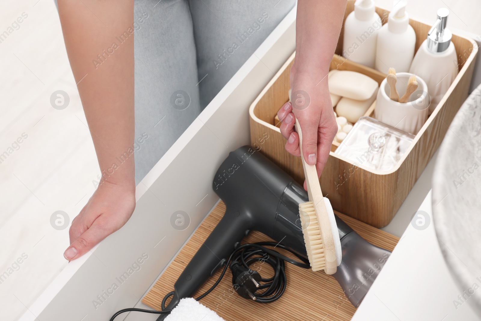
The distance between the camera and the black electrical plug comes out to 78.7 cm.
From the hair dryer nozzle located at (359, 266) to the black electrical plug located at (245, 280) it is 13.8 cm.
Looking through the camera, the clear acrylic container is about 86.9 cm away.
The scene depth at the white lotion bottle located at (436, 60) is 86.4 cm.
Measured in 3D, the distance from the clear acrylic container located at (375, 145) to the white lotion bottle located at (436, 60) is 13.9 cm.
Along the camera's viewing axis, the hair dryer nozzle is 77.4 cm out.
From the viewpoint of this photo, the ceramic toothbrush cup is 86.4 cm away.
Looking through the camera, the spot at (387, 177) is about 78.1 cm away.
